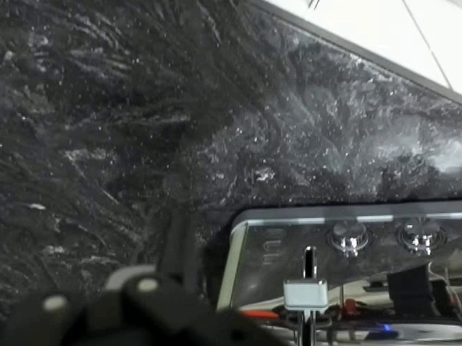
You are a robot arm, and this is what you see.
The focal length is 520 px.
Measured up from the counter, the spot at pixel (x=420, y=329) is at 0.132 metres.
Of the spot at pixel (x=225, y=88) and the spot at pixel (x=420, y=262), the spot at pixel (x=225, y=88) is lower.
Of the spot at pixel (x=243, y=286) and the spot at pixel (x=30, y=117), the spot at pixel (x=243, y=286) is higher.
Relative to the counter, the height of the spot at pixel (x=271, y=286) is 0.102 metres.
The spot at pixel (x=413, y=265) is 0.073 metres above the counter.
